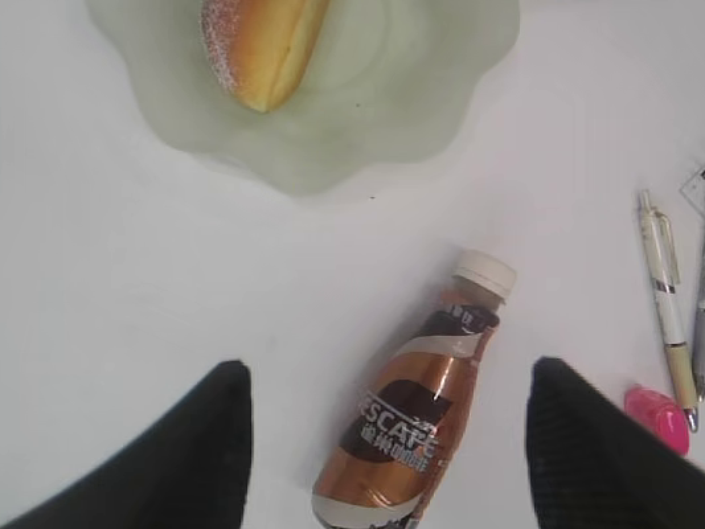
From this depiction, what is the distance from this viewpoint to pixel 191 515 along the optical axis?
0.294 feet

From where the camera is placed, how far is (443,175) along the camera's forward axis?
0.386 m

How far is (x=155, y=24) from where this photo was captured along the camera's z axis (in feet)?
1.111

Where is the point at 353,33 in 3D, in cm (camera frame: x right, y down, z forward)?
(0.1, -13.6, 37.8)

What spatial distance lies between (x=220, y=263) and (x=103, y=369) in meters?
0.086

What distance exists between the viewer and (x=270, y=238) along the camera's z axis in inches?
14.95

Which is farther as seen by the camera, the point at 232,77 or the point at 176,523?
the point at 232,77

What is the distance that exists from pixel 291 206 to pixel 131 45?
4.68 inches

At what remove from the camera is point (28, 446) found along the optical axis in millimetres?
374

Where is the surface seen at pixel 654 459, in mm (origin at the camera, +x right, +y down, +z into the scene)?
(39, 25, 84)

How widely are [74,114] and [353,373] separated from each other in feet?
0.710

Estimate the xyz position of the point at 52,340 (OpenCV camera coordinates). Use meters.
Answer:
(-0.166, 0.042, 0.373)

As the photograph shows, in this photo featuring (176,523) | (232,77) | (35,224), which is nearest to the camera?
(176,523)

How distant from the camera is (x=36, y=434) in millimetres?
374

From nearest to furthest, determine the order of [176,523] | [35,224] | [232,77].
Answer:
[176,523] → [232,77] → [35,224]

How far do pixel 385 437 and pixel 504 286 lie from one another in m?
0.102

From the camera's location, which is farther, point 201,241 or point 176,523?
point 201,241

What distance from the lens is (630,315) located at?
39.5cm

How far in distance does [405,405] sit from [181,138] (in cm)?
17.7

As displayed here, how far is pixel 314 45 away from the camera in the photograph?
0.350 m

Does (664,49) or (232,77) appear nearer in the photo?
(232,77)

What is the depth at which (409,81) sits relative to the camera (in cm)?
37.4

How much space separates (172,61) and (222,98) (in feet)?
0.105
